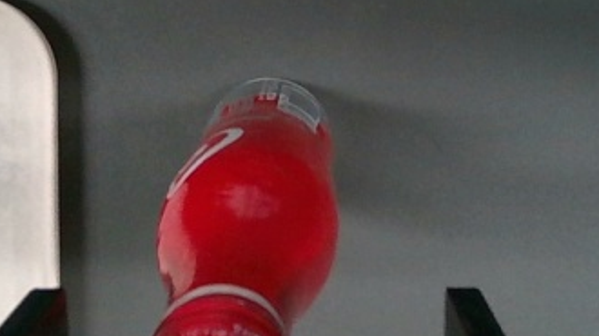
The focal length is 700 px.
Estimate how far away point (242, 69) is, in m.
0.29
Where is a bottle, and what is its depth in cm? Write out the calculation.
Position in the image: (249, 224)
Edges: (159, 263), (321, 284)
Size in the image = √((321 − 159)² + (284 − 263)²) = 163 px
Real size ≈ 3.9 cm
Distance = focal length × real size ÷ size in the image = 700 × 3.9 ÷ 163 = 16.7 cm
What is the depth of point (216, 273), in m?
0.14
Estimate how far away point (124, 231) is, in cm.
30.5
